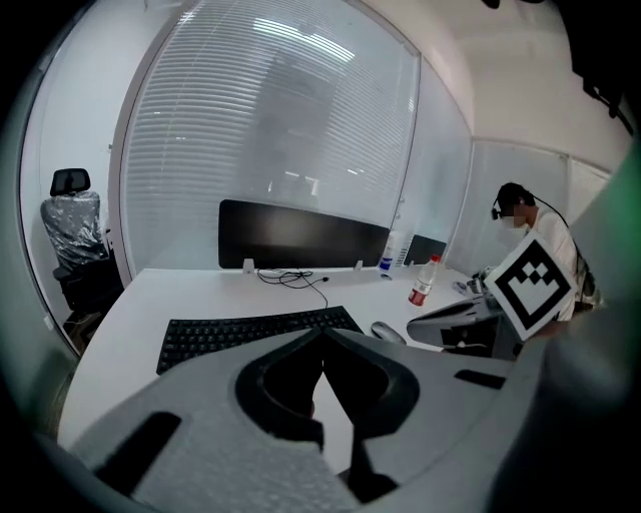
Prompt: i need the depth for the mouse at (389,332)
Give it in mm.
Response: The camera is 363 millimeters from the mouse at (389,332).

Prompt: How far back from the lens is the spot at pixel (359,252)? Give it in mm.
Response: 744 millimeters or so.

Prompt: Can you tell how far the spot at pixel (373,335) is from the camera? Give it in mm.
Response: Roughly 368 millimeters.

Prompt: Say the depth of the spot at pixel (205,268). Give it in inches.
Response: Around 18.6 inches.

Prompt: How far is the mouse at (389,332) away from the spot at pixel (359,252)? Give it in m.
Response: Just about 0.441 meters.

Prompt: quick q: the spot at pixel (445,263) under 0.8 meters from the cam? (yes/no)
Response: No.

